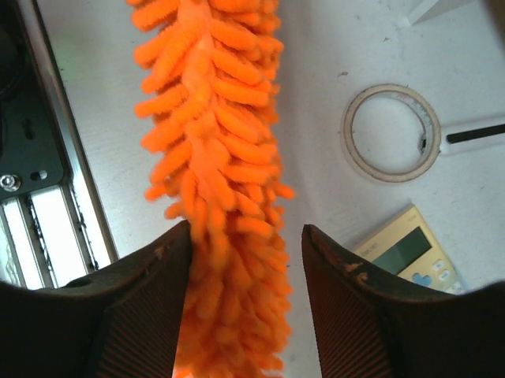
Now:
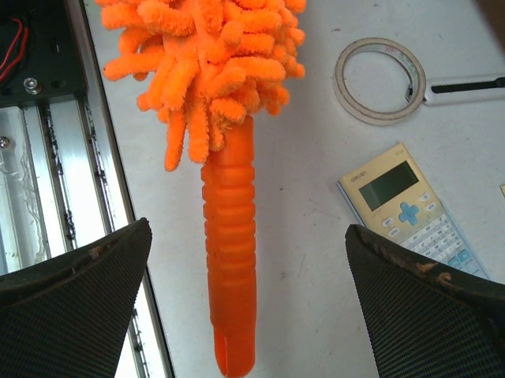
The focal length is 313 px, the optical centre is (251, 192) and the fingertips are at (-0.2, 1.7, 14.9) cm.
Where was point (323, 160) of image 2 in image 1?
[331, 230]
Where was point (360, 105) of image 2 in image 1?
[370, 166]
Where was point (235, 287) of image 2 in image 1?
out of view
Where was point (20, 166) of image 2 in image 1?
[6, 273]
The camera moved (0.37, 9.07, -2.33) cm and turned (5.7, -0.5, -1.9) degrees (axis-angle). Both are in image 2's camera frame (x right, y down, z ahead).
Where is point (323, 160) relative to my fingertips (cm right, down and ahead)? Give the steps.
Same point in image 1: (331, 230)
Lens distortion: small
With the camera's turn undone = (331, 230) rotated by (-5.7, 0.5, 1.9) degrees = (334, 265)
Disparity in y = 265 − 160 = 105 px
Pixels from centre = 265 − 192 = 73 px
Depth = (focal length × move down − pixels from centre × move ahead) / disparity = (313 × 9.07 − 73 × (-2.33)) / 105 = (2838.91 − (-170.09)) / 105 = 3009 / 105 = 28.7 cm
Right of the camera = (x − centre x) × depth / focal length = (323 − 251) × 28.7 / 313 = 6.6 cm
Down from the camera = (y − centre y) × depth / focal length = (160 − 192) × 28.7 / 313 = -2.9 cm
From the fingertips = (right, down, depth) − fingertips = (6.6, -2.9, 28.7) − (-0.2, 1.7, 14.9) = (6.8, -4.6, 13.8) cm
Between the fingers? no
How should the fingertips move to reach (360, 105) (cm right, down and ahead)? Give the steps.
Same point in image 1: (370, 166)
Lens distortion: small
With the camera's turn undone = (370, 166) rotated by (-5.7, 0.5, 1.9) degrees = (373, 201)
Disparity in y = 201 − 105 = 96 px
Pixels from centre = 201 − 192 = 9 px
Depth = (focal length × move down − pixels from centre × move ahead) / disparity = (313 × 9.07 − 9 × (-2.33)) / 96 = (2838.91 − (-20.97)) / 96 = 2859.88 / 96 = 29.8 cm
Right of the camera = (x − centre x) × depth / focal length = (360 − 251) × 29.8 / 313 = 10.4 cm
Down from the camera = (y − centre y) × depth / focal length = (105 − 192) × 29.8 / 313 = -8.3 cm
From the fingertips = (right, down, depth) − fingertips = (10.4, -8.3, 29.8) − (-0.2, 1.7, 14.9) = (10.6, -10.0, 14.9) cm
Between the fingers? no
